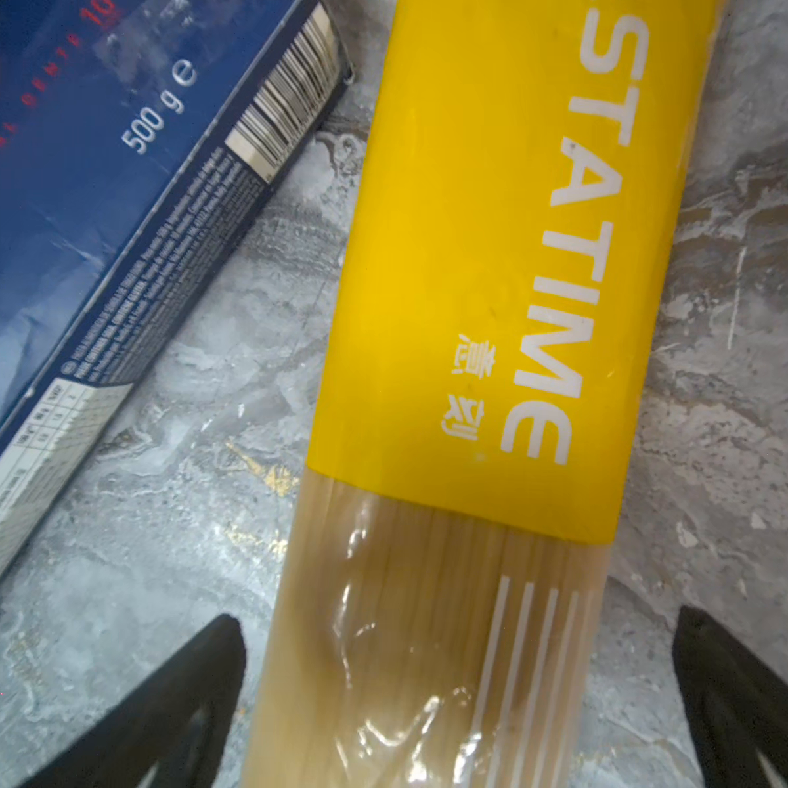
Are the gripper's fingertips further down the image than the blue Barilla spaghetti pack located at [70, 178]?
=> Yes.
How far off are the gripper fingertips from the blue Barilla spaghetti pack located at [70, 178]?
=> 13.2 centimeters.
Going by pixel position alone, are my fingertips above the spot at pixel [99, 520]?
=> No.
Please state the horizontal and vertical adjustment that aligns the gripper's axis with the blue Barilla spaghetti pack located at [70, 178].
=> Left by 9.1 centimeters, up by 8.3 centimeters.
